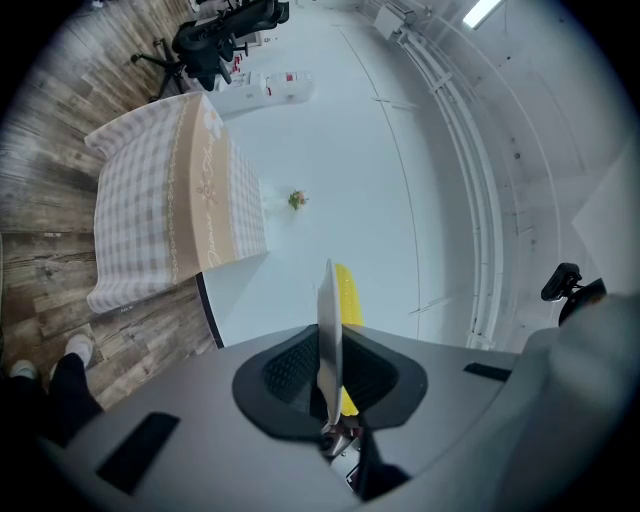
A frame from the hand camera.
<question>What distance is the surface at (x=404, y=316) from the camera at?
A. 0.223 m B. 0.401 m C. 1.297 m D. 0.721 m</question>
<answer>C</answer>
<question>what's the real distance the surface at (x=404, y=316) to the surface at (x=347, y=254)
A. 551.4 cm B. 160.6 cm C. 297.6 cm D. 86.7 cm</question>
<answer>D</answer>
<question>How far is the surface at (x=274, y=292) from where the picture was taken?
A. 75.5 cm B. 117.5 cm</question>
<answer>B</answer>
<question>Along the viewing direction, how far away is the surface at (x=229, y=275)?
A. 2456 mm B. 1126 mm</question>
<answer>B</answer>
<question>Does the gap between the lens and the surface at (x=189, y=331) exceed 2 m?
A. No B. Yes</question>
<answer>A</answer>
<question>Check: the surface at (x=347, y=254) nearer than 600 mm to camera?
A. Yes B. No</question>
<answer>B</answer>
